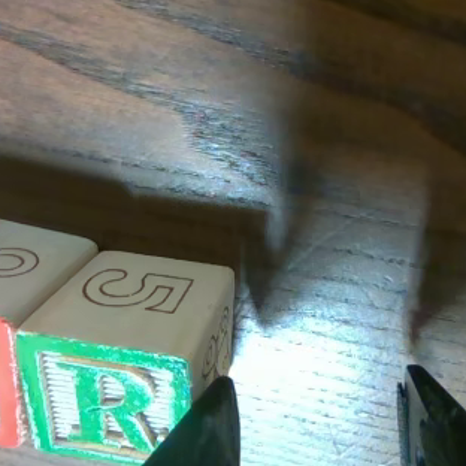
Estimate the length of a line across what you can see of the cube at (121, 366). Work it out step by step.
Actual span ≈ 3.9 cm
Opposite edges: (108, 459), (137, 254)
Apparent span = √((137 − 108)² + (459 − 254)²) = 207 px
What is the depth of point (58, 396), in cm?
8.3
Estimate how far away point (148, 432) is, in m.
0.085
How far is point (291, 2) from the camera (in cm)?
8.1
